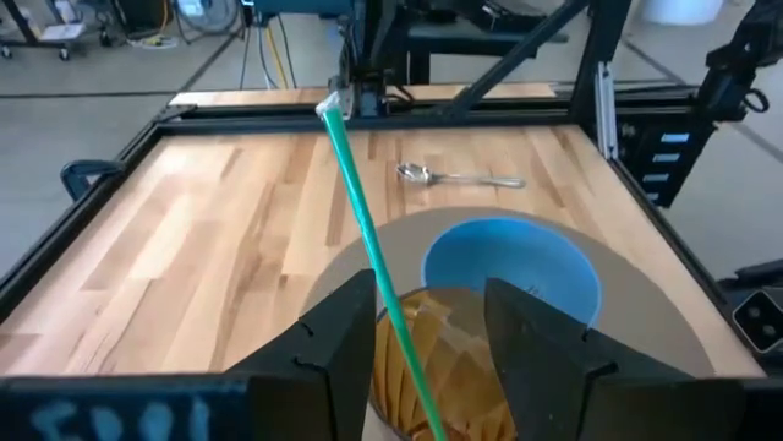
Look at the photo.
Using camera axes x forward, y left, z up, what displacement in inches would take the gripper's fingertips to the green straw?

(2.2, 1.5, 2.6)

